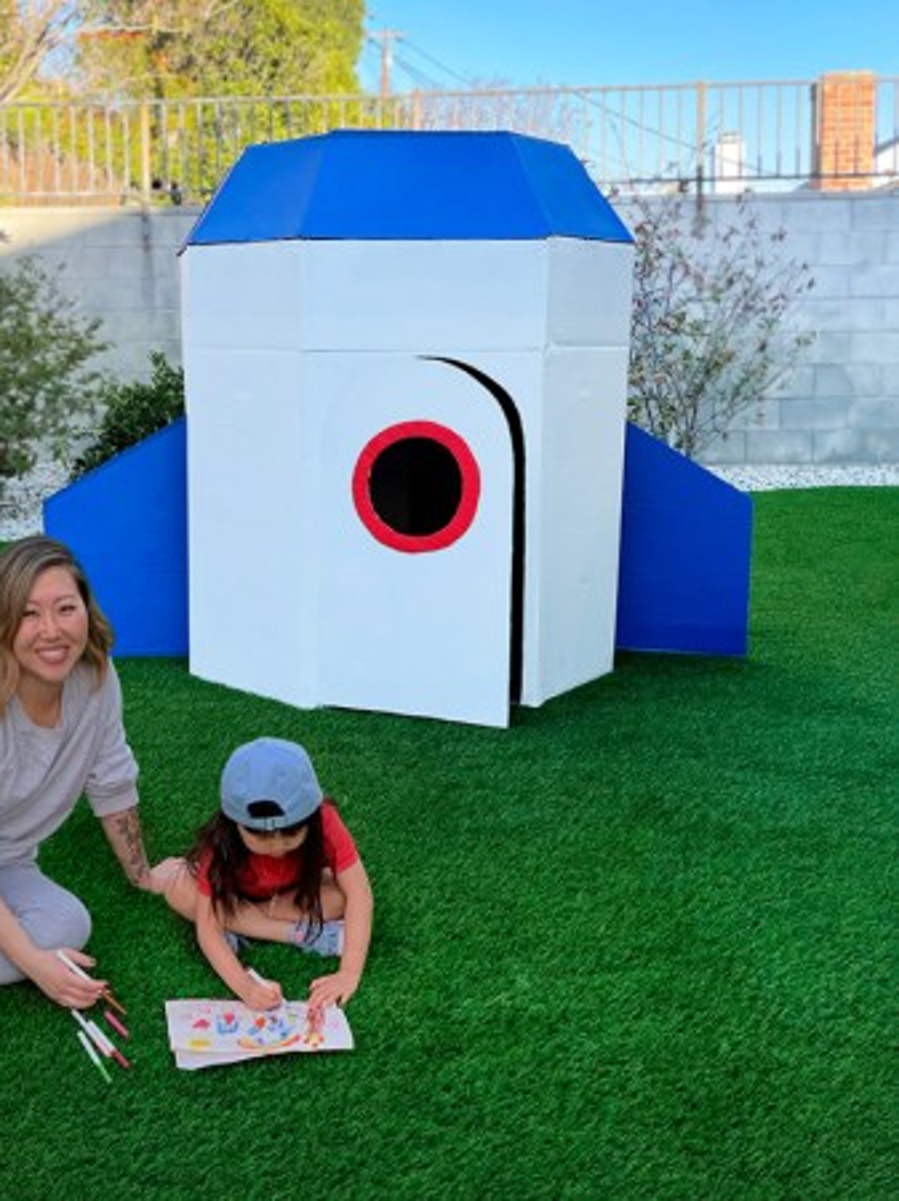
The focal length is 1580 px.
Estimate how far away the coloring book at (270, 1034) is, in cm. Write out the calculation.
Endpoints: (167, 1034), (353, 1034)
Physical size ≈ 35.3 cm
Apparent size = 353 - 167 = 186 px
Depth = focal length × physical size / apparent size = 1580 × 35.3 / 186 = 299.9 cm
